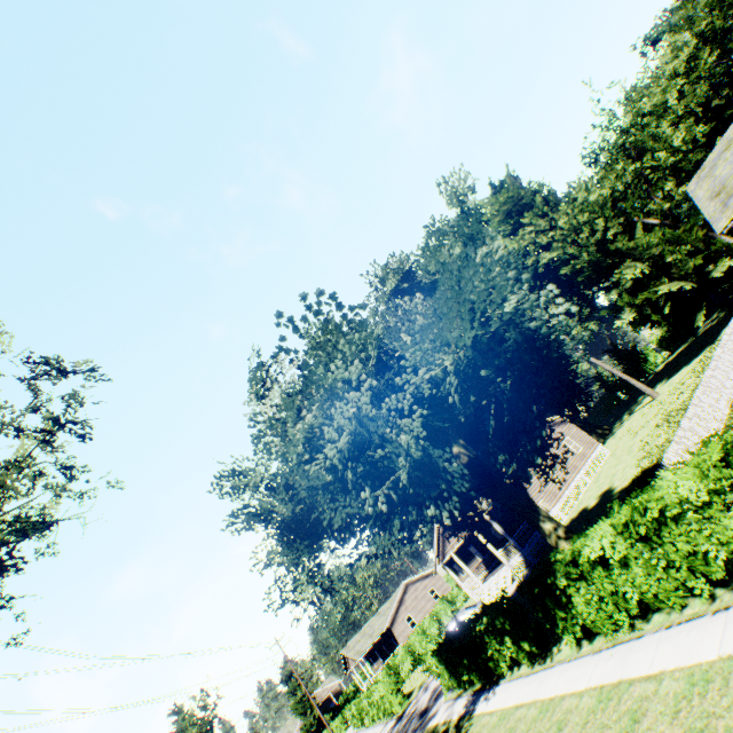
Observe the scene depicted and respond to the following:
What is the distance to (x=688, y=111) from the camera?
40688 millimetres

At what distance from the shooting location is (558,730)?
28.1ft

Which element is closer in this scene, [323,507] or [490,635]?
[323,507]

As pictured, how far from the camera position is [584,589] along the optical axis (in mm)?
9930

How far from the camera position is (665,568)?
8.15 m

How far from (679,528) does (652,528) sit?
18.9 inches

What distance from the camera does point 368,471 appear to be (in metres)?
9.45

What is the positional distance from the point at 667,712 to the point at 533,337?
23.8ft

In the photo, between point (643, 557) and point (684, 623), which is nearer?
point (684, 623)

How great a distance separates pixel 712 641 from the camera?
6.61m

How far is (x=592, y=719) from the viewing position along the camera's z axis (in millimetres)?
7812

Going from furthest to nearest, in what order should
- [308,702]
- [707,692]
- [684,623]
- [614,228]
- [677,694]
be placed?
[308,702] > [614,228] > [684,623] > [677,694] > [707,692]

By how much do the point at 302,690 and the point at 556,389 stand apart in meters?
68.5

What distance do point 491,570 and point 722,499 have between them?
101 feet

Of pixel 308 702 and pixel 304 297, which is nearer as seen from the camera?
pixel 304 297

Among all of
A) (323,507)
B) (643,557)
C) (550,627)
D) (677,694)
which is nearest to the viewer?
(677,694)

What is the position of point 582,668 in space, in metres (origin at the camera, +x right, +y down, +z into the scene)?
(5.73, 8.01, 9.73)

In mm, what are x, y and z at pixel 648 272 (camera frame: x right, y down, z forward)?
(25493, -8532, 33094)

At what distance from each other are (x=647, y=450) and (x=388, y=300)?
4343 cm

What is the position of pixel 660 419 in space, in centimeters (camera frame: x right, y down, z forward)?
(2028, 368, 2530)

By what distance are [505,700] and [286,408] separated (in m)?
12.3

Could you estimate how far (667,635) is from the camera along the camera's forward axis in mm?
7816

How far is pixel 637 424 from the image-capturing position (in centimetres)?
3253
